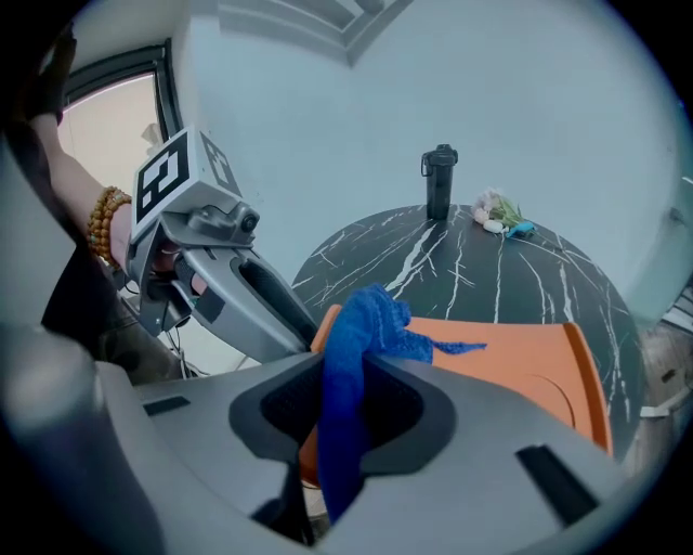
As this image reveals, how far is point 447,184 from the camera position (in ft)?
1.285

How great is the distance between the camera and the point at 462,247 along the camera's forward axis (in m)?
0.324

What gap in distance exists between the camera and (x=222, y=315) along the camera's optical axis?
71mm

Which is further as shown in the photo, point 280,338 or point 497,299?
point 497,299

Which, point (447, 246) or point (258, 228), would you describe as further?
point (258, 228)

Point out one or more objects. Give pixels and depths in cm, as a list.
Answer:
- blue cloth (363,324): 11.1 cm
- black flask (439,180): 39.0 cm

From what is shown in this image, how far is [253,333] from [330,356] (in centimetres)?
4.9

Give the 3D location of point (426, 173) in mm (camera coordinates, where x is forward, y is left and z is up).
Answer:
(406, -231, 297)

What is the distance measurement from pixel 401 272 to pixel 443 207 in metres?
0.307

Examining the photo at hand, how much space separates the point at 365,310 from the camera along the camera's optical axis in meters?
0.115

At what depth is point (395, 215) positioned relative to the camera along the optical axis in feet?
1.749

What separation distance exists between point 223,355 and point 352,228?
3.232 ft

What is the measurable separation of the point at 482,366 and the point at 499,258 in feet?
0.994

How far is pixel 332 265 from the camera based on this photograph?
363 mm

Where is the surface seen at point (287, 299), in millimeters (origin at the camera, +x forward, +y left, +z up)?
(137, 52, -21)

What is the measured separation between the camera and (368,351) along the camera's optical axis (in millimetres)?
103

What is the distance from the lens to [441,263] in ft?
0.971
